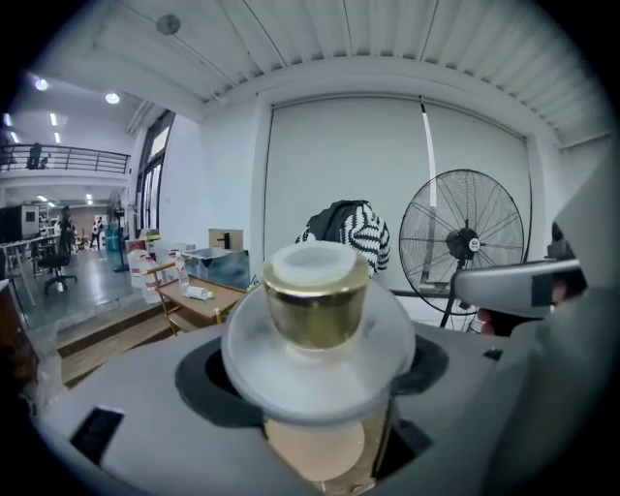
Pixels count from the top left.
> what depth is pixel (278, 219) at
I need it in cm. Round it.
Pixel (278, 219) sits about 153 centimeters away.
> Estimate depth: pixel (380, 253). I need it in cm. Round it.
Somewhere near 88 centimeters.
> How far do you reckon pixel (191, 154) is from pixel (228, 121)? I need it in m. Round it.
Around 0.78 meters, point to point.
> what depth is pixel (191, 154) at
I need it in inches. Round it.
Estimated at 62 inches.
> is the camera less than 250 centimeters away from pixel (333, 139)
Yep
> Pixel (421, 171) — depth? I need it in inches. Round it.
Around 43 inches.
